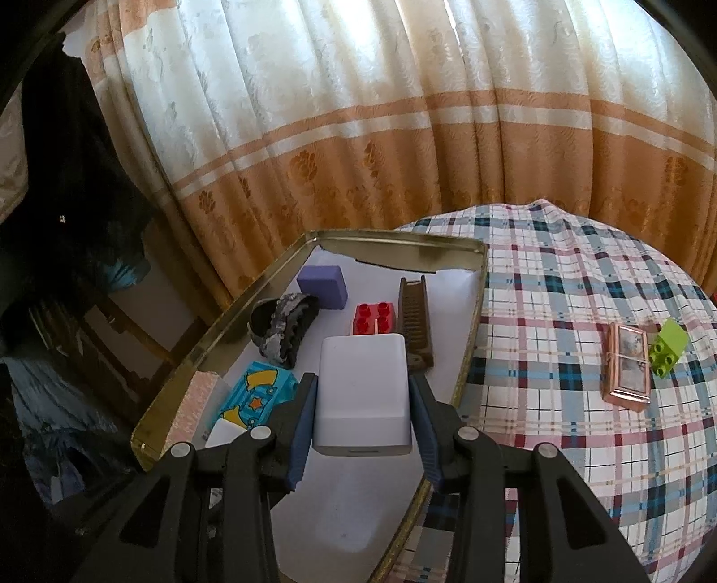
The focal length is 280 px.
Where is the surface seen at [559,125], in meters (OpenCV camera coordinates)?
(0.350, -0.324, 0.306)

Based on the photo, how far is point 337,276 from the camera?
0.780ft

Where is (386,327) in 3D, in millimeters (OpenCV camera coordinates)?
(19, 14, 209)

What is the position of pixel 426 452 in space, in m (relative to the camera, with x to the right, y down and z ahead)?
(0.021, 0.047, 0.080)

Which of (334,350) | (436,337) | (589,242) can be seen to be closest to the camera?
(334,350)

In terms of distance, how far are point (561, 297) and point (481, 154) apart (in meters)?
0.356

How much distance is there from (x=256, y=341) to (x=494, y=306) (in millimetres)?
212

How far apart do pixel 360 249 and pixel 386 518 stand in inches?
9.88

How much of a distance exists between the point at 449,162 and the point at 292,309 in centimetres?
44.8

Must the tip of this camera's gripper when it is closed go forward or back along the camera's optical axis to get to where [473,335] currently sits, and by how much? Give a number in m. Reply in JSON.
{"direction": "forward", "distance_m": 0.027}

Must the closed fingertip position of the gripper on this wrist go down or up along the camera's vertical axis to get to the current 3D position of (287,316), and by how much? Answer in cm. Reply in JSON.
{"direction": "up", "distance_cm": 3.0}

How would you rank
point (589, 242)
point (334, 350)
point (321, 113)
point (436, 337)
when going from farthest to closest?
point (321, 113) > point (589, 242) > point (436, 337) > point (334, 350)

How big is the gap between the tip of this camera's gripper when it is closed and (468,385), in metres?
0.099

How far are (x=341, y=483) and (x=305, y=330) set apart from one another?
0.134 m

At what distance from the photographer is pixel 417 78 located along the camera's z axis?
1.187ft

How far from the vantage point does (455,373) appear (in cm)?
18.3

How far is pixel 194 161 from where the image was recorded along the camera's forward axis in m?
0.652

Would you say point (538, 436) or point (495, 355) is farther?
point (495, 355)

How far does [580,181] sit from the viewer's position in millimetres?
345

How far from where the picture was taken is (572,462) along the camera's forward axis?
118 millimetres

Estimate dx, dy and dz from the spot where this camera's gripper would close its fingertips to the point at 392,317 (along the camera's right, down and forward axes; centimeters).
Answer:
(2.3, -3.0, 8.7)

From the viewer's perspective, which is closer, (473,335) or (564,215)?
(473,335)

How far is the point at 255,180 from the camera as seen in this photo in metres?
0.644

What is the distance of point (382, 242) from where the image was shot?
0.276m

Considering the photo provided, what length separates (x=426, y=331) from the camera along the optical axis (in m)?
0.203

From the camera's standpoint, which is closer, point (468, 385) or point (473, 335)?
point (473, 335)

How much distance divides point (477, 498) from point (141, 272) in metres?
0.902
